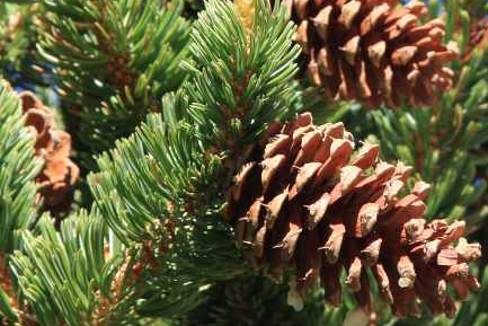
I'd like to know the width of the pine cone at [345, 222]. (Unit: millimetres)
About 54 mm.
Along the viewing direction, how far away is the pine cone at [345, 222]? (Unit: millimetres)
About 492 mm.
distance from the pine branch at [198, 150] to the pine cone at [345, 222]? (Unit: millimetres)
About 54 mm.
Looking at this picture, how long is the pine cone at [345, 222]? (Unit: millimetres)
About 85 mm.
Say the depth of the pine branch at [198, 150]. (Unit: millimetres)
About 496 mm.
